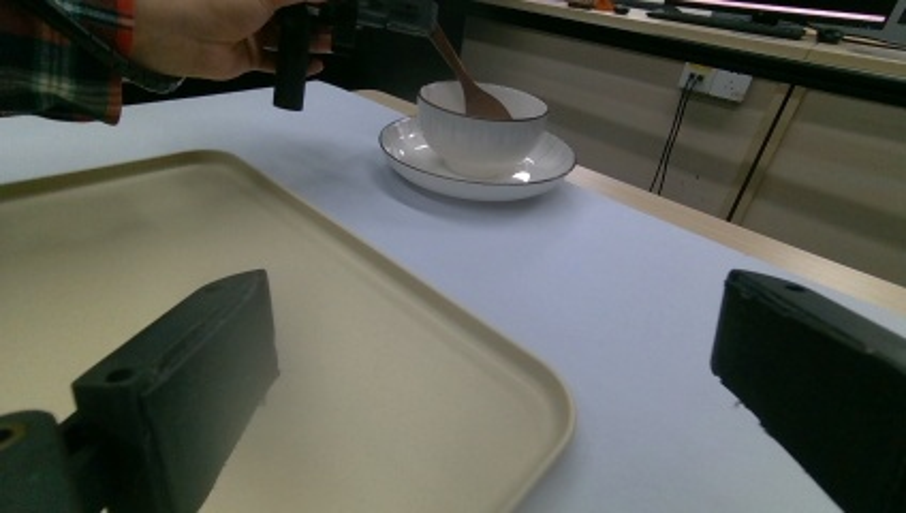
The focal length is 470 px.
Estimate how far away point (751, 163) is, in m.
1.301
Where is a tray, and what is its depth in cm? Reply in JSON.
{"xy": [417, 415], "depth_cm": 20.9}
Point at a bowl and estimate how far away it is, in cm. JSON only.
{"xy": [481, 146], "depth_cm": 37.5}
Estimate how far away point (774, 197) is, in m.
1.309
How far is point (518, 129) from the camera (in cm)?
36.9
